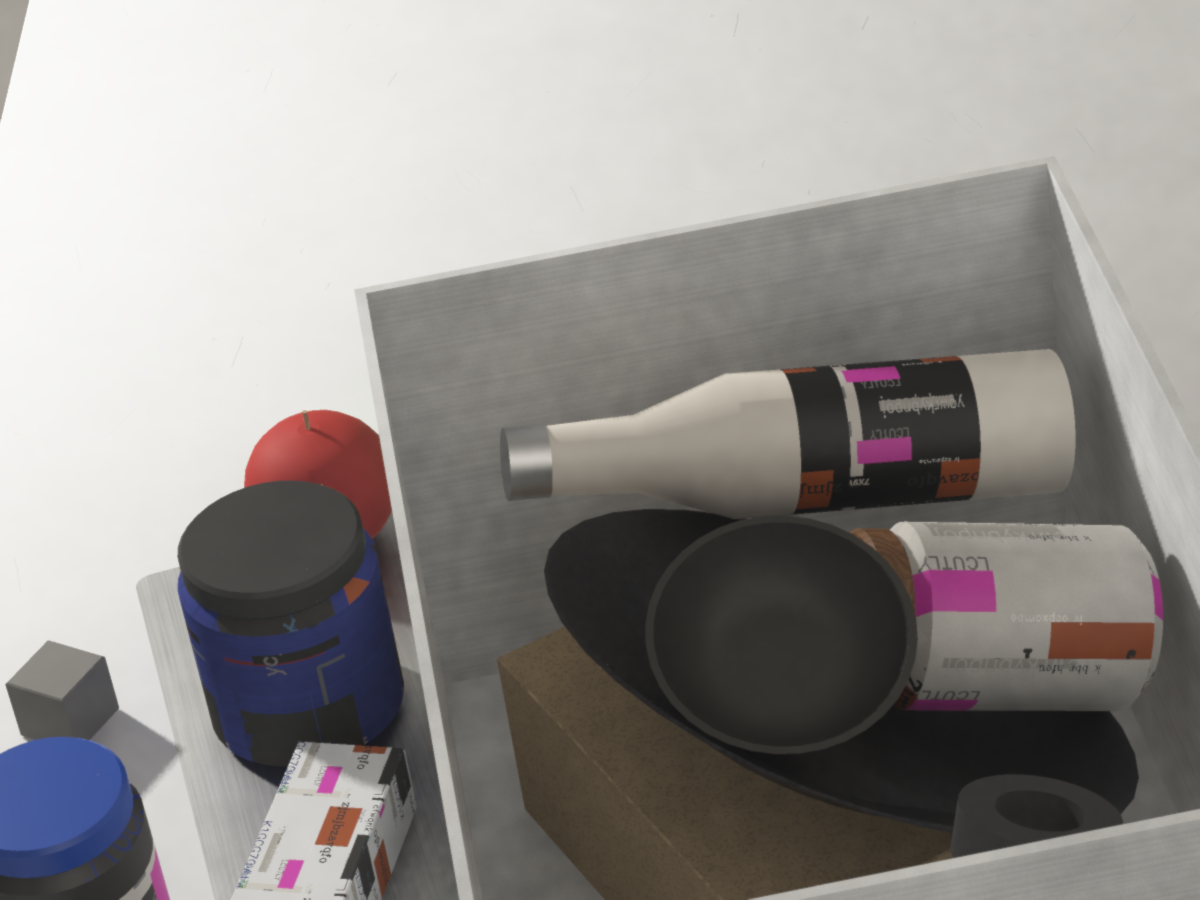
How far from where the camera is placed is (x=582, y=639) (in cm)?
121.3

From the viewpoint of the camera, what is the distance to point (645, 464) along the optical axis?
4.402 ft

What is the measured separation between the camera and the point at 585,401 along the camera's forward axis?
1430mm

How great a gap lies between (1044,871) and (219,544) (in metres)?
0.49

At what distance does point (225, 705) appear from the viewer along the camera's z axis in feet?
4.81

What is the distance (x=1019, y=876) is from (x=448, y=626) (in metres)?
0.46

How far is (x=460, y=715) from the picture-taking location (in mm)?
1492

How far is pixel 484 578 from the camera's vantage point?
1478 mm

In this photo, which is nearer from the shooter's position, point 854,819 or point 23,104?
point 854,819

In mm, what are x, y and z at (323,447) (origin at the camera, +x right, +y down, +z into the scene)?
(-130, -1, 1561)

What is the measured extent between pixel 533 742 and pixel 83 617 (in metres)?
0.30

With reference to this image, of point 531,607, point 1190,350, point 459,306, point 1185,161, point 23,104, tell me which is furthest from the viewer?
point 23,104

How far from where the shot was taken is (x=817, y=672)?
4.096 feet

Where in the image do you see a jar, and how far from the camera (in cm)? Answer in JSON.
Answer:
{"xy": [288, 621], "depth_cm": 142.9}

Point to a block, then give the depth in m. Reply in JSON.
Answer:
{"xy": [62, 693], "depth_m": 1.492}

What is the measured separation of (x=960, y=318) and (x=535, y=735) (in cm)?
25.9

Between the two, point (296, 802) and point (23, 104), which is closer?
point (296, 802)

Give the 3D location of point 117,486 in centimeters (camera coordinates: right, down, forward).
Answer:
(-24.2, 1.8, 166.8)

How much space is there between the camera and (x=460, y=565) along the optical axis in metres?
1.47
